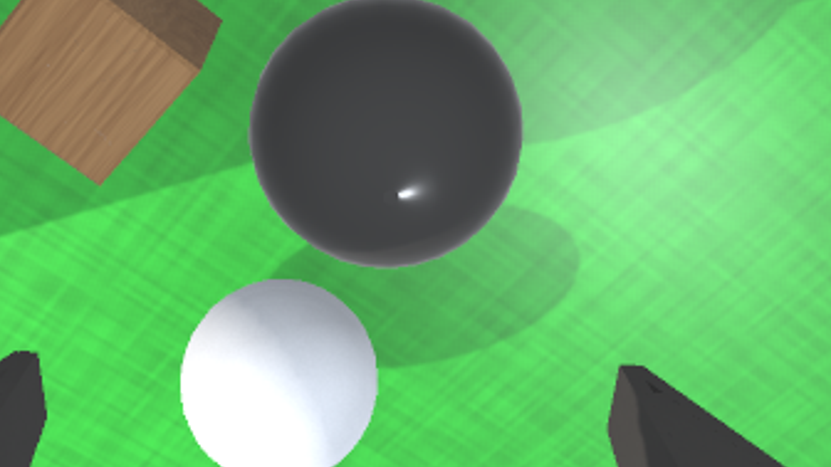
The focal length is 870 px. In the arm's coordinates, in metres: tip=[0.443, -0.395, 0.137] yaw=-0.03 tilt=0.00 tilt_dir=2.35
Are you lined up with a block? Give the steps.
Block: at (92, 53)
Going straight down, the gripper lands at: (333, 232)
Error right in the picture ≈ -0.056 m
Error up in the picture ≈ 0.033 m
Picture right, in the arm's axes = (cos(yaw), sin(yaw)) = (cos(-0.03), sin(-0.03)) = (1.000, -0.030)
Picture up, in the arm's axes = (-sin(yaw), cos(yaw)) = (0.030, 1.000)
Move = error right × picture right + error up × picture up = -0.056 × (1.000, -0.030) + 0.033 × (0.030, 1.000) = (-0.055, 0.035) m
Goal = tip + move = (0.443, -0.395) + (-0.055, 0.035) = (0.388, -0.360) m
Distance to move = √((-0.055)² + 0.035²) = 0.065 m
Lined up (within 0.02 m)? 0.065 ≥ 0.02, so no
